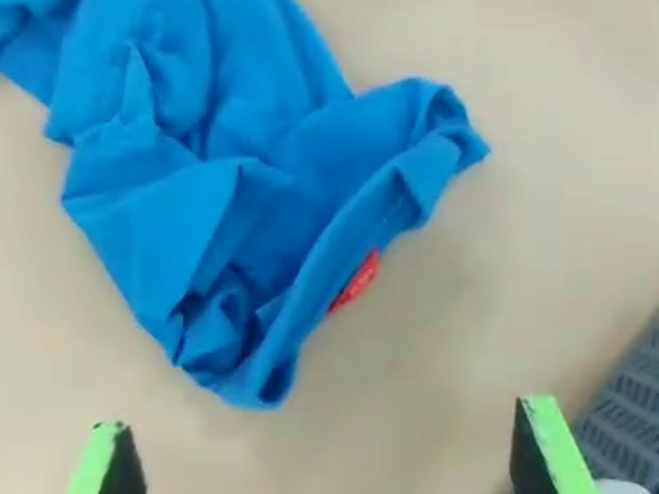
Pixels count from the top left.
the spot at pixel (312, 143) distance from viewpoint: 0.347 meters
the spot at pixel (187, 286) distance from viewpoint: 0.342 meters
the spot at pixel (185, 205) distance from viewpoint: 0.335 meters
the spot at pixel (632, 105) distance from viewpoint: 0.386 meters
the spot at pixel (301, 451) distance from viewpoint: 0.391 meters
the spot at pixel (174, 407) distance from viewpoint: 0.390 meters
